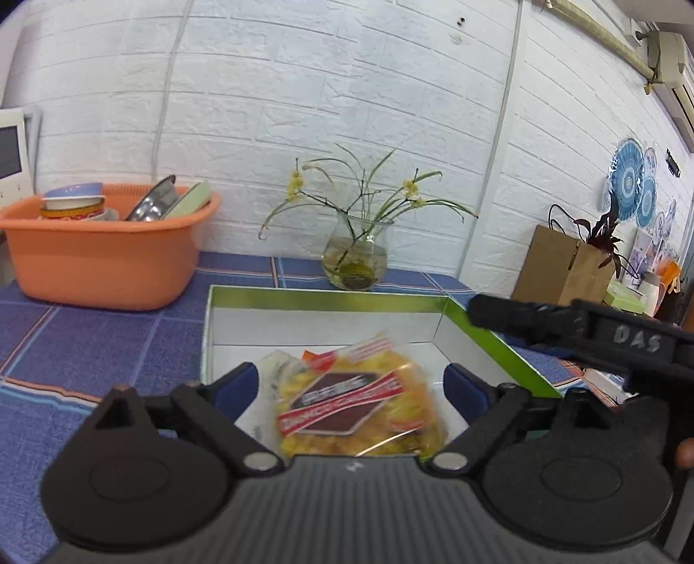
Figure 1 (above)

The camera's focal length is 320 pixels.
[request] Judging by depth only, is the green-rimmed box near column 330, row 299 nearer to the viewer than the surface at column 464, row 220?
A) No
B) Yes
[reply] B
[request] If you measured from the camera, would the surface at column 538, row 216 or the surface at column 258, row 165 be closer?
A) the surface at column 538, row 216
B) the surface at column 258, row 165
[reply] B
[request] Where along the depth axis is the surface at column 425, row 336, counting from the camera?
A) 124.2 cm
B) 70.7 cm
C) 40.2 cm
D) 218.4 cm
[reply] C
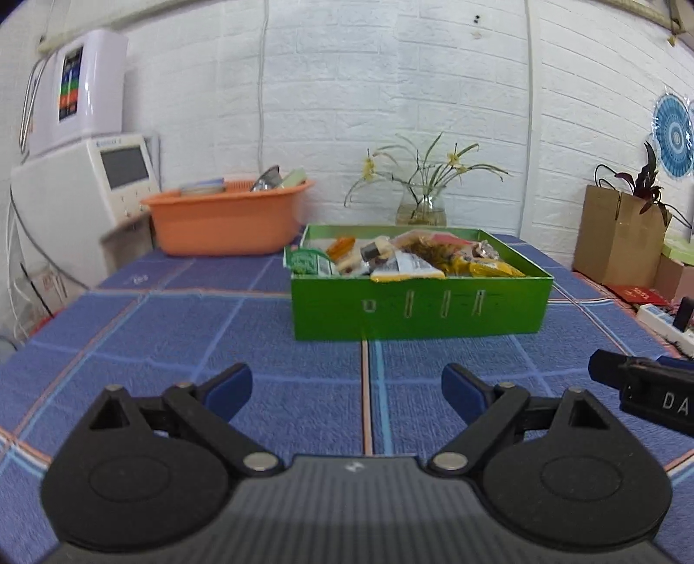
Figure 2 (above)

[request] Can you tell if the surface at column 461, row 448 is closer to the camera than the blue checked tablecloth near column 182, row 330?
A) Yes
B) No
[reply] A
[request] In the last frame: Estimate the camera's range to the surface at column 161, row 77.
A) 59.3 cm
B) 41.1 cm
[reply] A
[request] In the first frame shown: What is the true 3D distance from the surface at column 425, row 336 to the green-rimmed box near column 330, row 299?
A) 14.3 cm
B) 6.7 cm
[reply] A
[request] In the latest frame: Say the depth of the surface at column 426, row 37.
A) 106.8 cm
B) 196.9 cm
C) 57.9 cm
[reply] C
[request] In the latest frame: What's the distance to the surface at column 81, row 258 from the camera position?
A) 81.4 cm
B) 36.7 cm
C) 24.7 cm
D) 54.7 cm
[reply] D
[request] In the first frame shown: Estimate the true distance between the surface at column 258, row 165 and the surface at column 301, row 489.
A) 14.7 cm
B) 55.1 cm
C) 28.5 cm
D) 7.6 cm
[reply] B
